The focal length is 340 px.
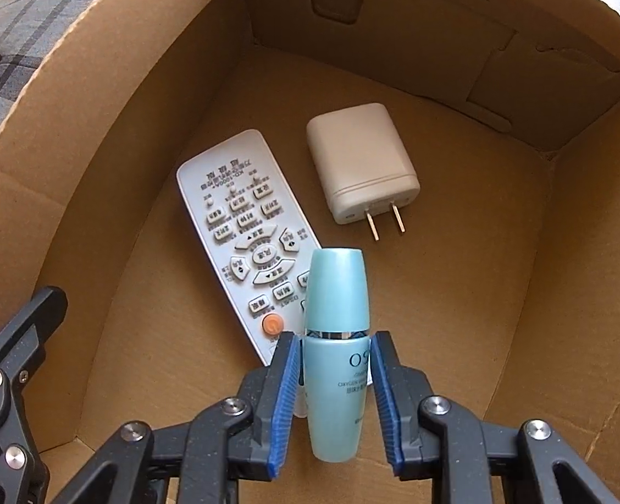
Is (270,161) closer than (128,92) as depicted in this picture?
No

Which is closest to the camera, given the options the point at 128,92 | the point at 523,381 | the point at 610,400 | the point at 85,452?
the point at 610,400

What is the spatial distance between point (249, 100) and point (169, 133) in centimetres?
5.3

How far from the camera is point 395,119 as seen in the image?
0.583 feet

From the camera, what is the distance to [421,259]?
16.3 cm

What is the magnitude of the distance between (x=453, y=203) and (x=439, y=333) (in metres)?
0.07

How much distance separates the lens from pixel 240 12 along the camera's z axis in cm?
15.3

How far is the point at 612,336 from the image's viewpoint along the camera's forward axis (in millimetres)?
81

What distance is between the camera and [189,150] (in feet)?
0.59

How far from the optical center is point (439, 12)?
121 millimetres

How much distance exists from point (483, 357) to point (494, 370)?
0.033 ft

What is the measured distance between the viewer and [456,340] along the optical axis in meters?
0.15

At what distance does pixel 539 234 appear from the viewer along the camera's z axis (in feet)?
0.53

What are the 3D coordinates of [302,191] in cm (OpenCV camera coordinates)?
(-0.4, -3.1, 17.2)

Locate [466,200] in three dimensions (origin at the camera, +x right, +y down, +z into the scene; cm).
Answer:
(8.4, -2.8, 16.7)

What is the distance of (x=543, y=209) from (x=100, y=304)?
10.05 inches

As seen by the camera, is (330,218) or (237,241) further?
(330,218)

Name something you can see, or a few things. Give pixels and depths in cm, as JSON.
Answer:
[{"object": "teal bottle", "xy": [336, 357], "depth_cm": 11.5}, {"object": "white remote", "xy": [248, 241], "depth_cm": 14.5}, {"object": "beige plug adapter", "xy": [361, 160], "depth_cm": 14.5}, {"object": "cardboard box", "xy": [132, 103], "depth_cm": 11.4}]
